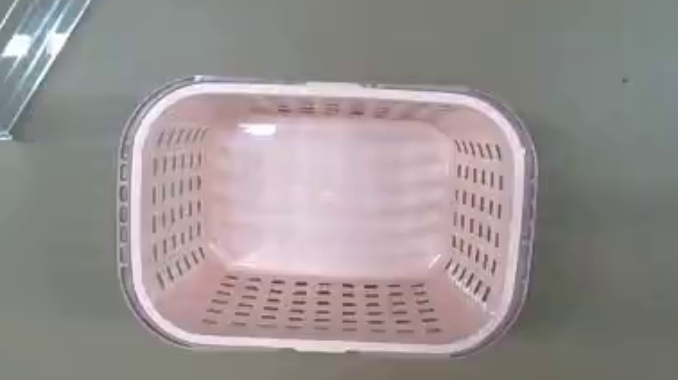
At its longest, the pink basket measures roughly 30.2 centimetres.
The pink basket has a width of 19.9 centimetres.
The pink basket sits 66.9 centimetres from the camera.
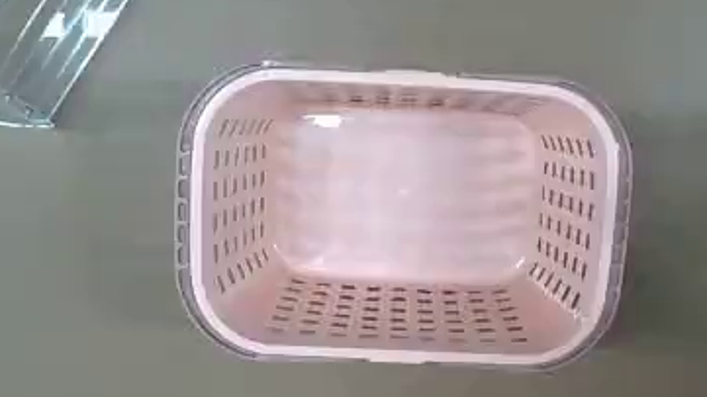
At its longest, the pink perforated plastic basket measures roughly 30.3 centimetres.
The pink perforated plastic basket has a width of 19.9 centimetres.
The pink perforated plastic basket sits 67.7 centimetres from the camera.
